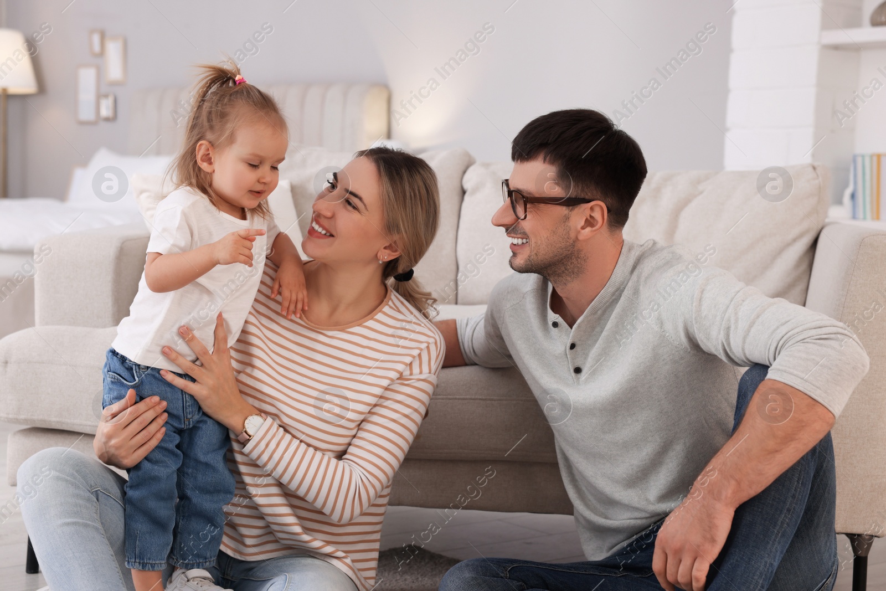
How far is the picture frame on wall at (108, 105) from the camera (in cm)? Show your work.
Edges: (107, 93), (107, 121)
True span ~ 18.9 cm
Span in pixels = 121 - 93 = 28 px
Focal length ~ 810 px
Depth = focal length * true span / span in pixels = 810 * 18.9 / 28 = 546.7 cm
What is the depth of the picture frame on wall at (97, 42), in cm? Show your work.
Edges: (96, 29), (96, 56)
True span ~ 18.2 cm
Span in pixels = 56 - 29 = 27 px
Depth = focal length * true span / span in pixels = 810 * 18.2 / 27 = 546.0 cm
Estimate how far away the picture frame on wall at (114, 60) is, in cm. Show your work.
Edges: (114, 36), (114, 84)
True span ~ 32.2 cm
Span in pixels = 84 - 36 = 48 px
Depth = focal length * true span / span in pixels = 810 * 32.2 / 48 = 543.4 cm
